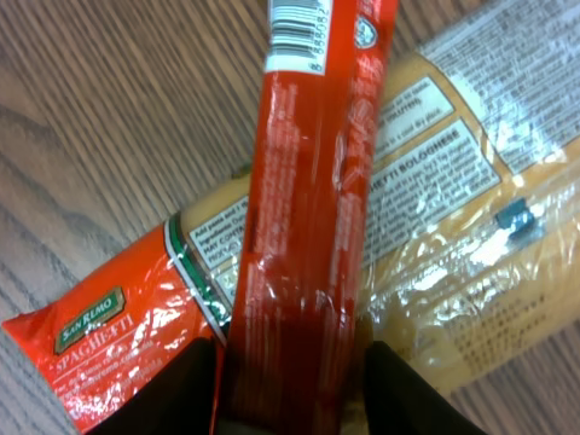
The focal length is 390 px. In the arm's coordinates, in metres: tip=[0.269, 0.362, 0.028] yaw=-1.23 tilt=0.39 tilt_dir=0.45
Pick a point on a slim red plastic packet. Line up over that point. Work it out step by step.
Slim red plastic packet: at (286, 363)
Spot straight below the gripper: (291, 359)
Gap right in the image ≈ 0.000 m
Gap up in the image ≈ 0.003 m
Image right, in the arm's axes = (cos(yaw), sin(yaw)) = (cos(-1.23), sin(-1.23)) = (0.334, -0.942)
Image up, in the arm's axes = (-sin(yaw), cos(yaw)) = (0.942, 0.334)
Move = gap right × image right + gap up × image up = 0.000 × (0.334, -0.942) + 0.003 × (0.942, 0.334) = (0.003, 0.001) m
Goal = tip + move = (0.269, 0.362) + (0.003, 0.001) = (0.272, 0.363) m
Length of the move = √(0.003² + 0.001²) = 0.003 m
Lined up before moving (within 0.02 m)? 0.003 < 0.02, so yes
